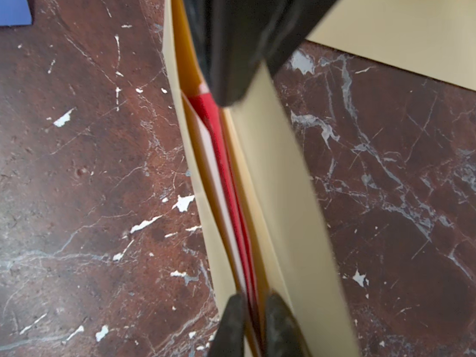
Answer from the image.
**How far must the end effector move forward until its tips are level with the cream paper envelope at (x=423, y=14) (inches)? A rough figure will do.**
About 8 inches, forward only.

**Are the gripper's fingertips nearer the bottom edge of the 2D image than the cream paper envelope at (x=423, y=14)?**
Yes.

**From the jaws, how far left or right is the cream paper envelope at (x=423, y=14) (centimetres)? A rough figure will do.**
14 centimetres right, roughly.

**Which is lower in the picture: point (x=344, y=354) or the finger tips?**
Point (x=344, y=354) is lower in the picture.

